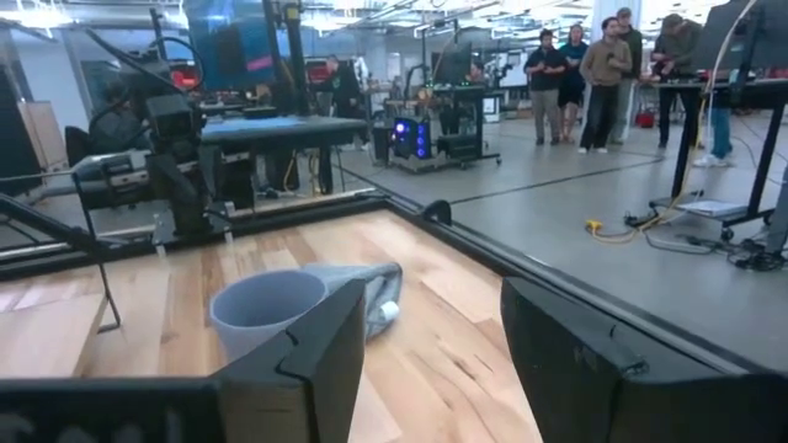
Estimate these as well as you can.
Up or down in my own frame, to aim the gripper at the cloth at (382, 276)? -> To aim directly at the cloth at (382, 276), the end effector must shift, in its own frame, down.
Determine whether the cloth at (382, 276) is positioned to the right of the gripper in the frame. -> no
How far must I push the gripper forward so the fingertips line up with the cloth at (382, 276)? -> Moving straight along its axis, the tool tip reaches the level of the cloth at (382, 276) after 14.0 inches.
